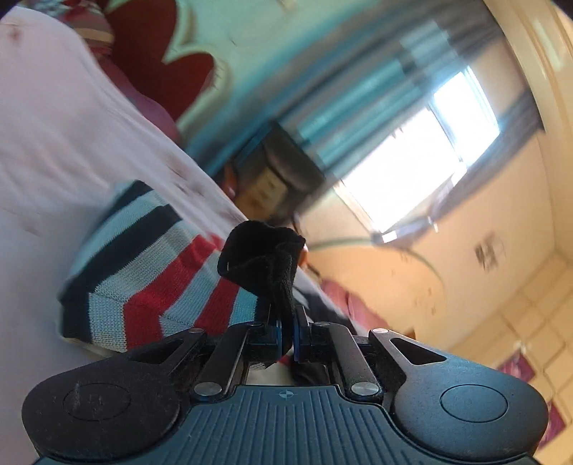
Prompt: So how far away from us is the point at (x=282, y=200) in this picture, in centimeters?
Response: 140.6 cm

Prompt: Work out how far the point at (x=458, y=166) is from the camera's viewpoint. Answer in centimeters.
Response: 163.4 cm

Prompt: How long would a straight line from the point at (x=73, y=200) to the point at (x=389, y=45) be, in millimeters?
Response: 1695 mm

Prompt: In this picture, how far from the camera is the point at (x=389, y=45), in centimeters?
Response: 114.4 cm

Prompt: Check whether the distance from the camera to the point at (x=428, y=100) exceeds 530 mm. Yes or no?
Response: yes

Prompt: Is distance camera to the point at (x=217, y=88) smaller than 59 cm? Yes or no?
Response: no

